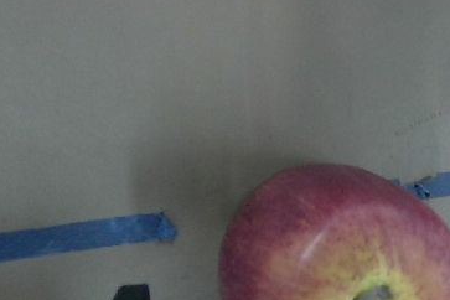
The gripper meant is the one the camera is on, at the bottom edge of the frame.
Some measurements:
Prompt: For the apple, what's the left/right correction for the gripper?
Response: right 0.5cm

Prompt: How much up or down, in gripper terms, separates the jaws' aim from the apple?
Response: up 0.6cm

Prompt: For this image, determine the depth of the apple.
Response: approx. 15.4cm

